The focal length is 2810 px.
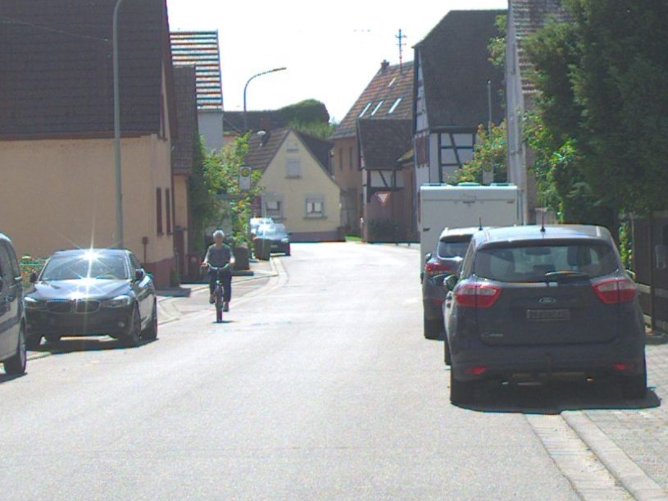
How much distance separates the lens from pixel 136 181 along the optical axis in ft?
259

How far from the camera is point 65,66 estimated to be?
79.8 metres

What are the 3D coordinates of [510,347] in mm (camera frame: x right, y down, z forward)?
(1569, 852, 24950)

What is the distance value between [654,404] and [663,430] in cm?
341

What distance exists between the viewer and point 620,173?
3934 cm

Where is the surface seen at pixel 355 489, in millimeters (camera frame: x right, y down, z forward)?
(133, 1448, 17144)

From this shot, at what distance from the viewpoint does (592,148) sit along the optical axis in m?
47.8

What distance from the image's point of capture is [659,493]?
1638cm

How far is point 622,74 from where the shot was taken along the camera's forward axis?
38811 mm

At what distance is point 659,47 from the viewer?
38483 mm

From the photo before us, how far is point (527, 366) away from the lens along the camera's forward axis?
81.7 ft

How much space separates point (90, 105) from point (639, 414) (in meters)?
56.6

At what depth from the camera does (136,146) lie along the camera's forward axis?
78.8m

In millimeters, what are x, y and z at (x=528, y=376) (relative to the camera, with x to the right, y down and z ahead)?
(1754, 1136, 25388)
